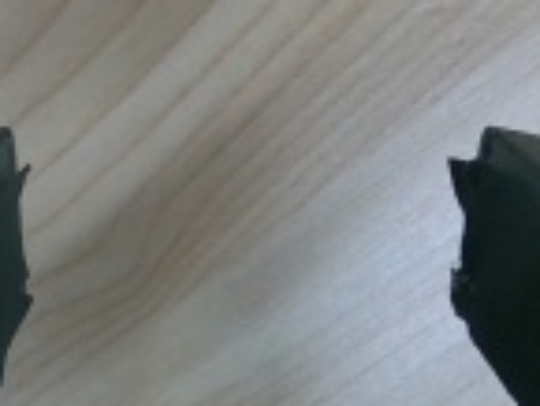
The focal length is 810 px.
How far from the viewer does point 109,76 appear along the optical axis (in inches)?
6.47

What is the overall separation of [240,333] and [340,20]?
0.068 meters

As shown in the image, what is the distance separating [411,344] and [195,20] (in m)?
0.081

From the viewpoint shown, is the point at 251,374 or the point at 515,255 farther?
the point at 251,374

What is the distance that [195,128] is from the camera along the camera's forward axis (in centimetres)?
16.6

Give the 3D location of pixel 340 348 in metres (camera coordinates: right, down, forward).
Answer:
(0.014, 0.030, 0.169)

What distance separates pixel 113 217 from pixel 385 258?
0.186 feet

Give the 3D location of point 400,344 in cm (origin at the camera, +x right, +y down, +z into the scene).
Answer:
(2.7, 2.9, 17.1)

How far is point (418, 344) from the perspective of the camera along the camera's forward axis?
171 millimetres

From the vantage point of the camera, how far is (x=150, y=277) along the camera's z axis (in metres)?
0.165

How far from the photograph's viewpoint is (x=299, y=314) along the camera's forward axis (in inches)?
6.63

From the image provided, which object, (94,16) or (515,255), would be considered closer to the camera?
(515,255)

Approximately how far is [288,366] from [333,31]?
0.070m

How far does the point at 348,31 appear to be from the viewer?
170mm

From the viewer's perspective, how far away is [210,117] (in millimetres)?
167

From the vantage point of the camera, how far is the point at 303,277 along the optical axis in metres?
0.169

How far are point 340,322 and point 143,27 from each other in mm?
73

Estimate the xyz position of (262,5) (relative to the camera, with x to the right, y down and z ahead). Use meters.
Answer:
(-0.002, -0.041, 0.168)

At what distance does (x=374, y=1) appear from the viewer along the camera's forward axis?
0.560 ft
